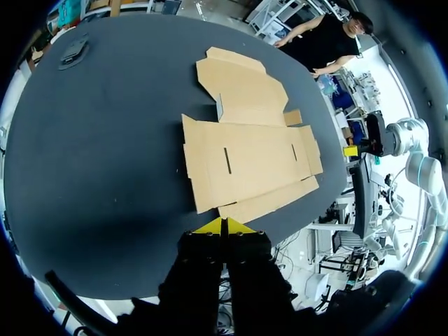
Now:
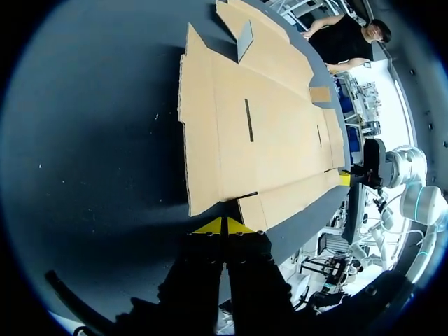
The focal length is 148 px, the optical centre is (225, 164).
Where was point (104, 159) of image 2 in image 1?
[156, 193]
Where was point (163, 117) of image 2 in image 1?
[181, 170]
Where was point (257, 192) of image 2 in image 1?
[236, 202]
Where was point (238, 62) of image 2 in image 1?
[218, 121]
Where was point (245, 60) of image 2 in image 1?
[223, 118]
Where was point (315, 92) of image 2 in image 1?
[288, 116]
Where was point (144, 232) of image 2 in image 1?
[178, 225]
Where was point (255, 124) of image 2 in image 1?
[232, 162]
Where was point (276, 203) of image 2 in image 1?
[250, 207]
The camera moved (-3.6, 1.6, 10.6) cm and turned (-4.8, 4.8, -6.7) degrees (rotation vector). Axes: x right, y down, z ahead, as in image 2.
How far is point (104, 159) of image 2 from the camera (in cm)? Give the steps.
Same point in image 1: (156, 193)
Lens distortion: too large to triangulate
Depth by eye ~ 6.9 cm
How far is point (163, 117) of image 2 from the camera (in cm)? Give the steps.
Same point in image 1: (181, 170)
Lens distortion: too large to triangulate
Depth by eye ~ 9.2 cm
